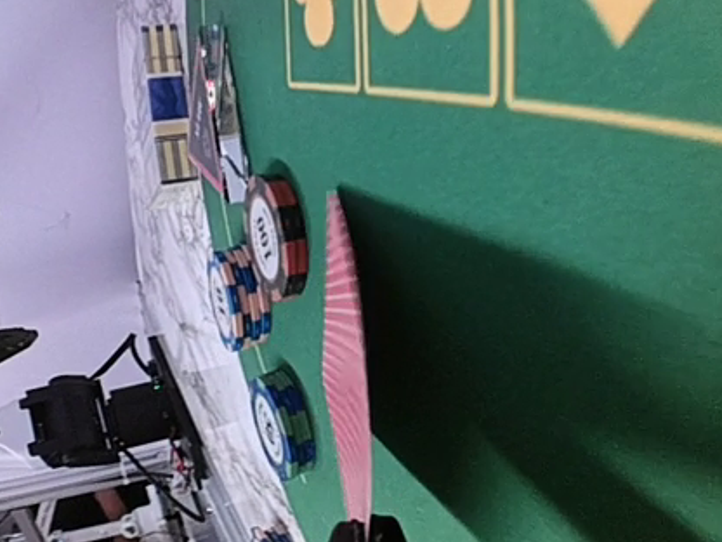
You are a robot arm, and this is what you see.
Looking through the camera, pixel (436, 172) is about 11 centimeters away.
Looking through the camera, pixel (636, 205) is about 7 centimeters away.
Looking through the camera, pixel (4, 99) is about 58 centimeters away.
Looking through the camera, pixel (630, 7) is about 6 centimeters away.
